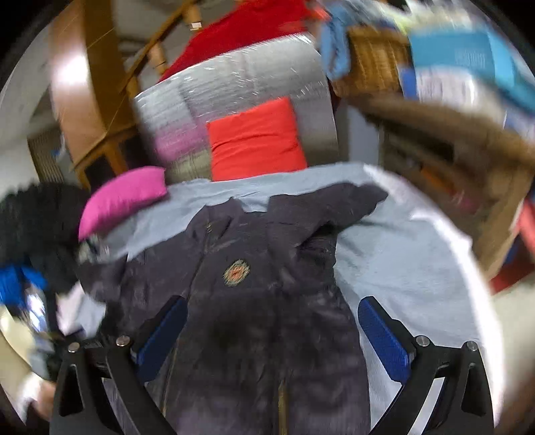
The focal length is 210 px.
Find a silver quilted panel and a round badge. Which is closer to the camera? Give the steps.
Silver quilted panel: at (254, 84), depth ≈ 74.0 cm
Round badge: at (236, 273), depth ≈ 35.0 cm
Comparison: 35.0 < 74.0
Answer: round badge
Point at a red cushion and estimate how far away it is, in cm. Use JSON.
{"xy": [257, 141], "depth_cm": 78.0}
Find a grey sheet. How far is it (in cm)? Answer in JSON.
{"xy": [395, 254], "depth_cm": 30.3}
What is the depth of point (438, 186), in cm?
58.0
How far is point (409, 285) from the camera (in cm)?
25.3
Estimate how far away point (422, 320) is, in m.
0.205
